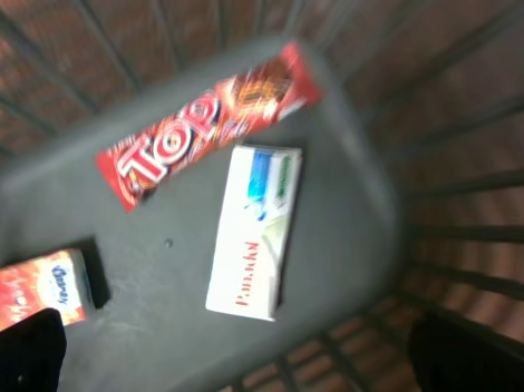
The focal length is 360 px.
- hand lateral shift for the red snack bar at pixel (254,98) (centimetres; positive means right): 1.4
- the red snack bar at pixel (254,98) vertical offset from gripper line, gripper frame (centimetres; positive means up): 2.1
- forward reach from fingertips to the red snack bar at pixel (254,98) (centimetres): 21.2
